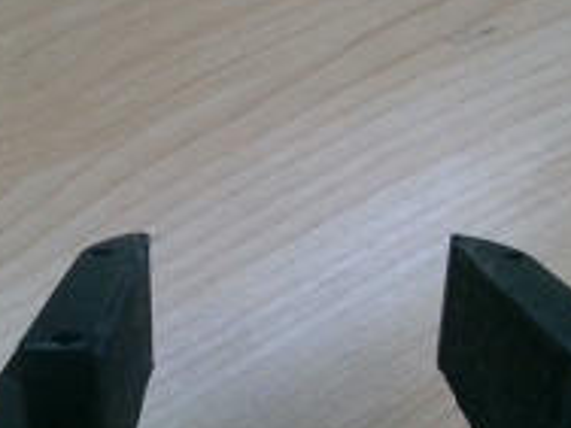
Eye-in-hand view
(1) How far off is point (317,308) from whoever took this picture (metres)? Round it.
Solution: Depth: 0.16 metres.
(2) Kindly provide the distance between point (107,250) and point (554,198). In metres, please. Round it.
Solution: 0.13 metres
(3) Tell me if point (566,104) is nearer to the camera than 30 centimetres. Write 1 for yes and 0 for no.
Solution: 1
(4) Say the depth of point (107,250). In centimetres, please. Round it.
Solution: Estimated at 10 centimetres.
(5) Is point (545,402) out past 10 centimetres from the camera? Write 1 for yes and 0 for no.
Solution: 0
